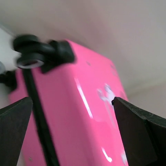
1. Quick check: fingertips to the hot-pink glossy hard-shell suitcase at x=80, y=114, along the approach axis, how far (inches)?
1.4
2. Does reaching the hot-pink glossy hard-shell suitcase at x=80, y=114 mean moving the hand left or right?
right
